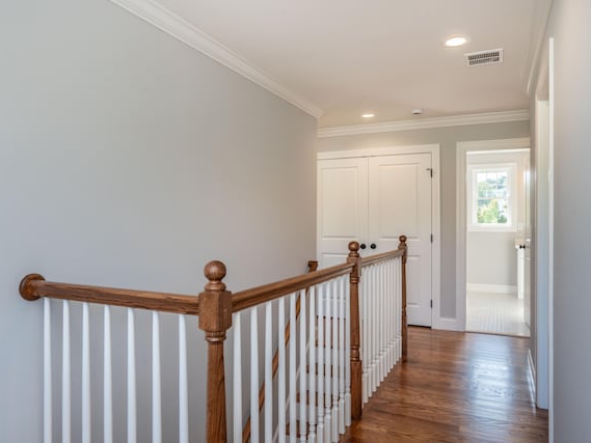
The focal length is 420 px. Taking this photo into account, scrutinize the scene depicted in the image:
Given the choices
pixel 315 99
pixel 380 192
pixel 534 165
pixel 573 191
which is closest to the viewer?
pixel 573 191

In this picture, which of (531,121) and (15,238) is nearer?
(15,238)

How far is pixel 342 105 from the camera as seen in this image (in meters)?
4.23

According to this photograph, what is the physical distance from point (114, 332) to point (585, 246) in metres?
2.00

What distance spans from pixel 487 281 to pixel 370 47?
18.2 ft

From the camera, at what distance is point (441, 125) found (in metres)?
4.78

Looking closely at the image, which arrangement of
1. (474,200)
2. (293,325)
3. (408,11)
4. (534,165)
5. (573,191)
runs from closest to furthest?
1. (573,191)
2. (293,325)
3. (408,11)
4. (534,165)
5. (474,200)

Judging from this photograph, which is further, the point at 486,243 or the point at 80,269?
the point at 486,243

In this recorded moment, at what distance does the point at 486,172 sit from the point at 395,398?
210 inches

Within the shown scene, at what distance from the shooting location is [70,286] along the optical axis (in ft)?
5.20

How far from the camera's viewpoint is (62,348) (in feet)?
5.66

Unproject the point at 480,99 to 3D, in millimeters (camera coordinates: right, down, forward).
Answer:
(1736, -1150, 3984)

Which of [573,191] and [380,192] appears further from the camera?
[380,192]

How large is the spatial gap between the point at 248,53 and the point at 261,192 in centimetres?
106

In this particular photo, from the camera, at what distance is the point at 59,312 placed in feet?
5.83

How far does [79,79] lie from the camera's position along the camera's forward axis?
1.91 m

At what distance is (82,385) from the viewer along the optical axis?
170 cm

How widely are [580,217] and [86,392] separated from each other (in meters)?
1.87

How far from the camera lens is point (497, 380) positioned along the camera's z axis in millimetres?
3271

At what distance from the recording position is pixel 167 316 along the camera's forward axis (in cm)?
242

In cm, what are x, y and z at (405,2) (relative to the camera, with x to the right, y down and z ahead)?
(58, -115, 223)

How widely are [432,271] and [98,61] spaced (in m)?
4.02

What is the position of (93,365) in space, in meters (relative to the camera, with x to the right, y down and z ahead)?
(-0.92, 0.66, 1.94)
